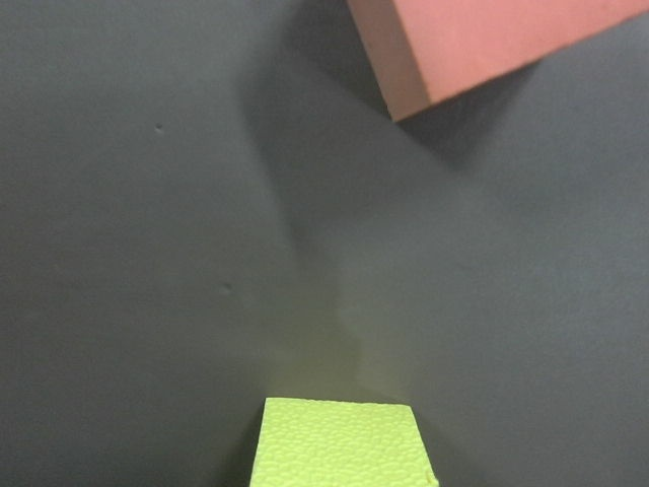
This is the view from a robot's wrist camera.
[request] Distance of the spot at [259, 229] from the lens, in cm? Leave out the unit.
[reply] 17.9
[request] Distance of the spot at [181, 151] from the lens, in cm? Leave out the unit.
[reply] 17.2
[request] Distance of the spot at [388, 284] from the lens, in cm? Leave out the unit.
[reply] 18.4
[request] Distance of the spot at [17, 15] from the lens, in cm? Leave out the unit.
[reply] 16.2
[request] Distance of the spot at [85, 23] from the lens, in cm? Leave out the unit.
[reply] 16.3
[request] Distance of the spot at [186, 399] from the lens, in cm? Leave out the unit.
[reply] 19.3
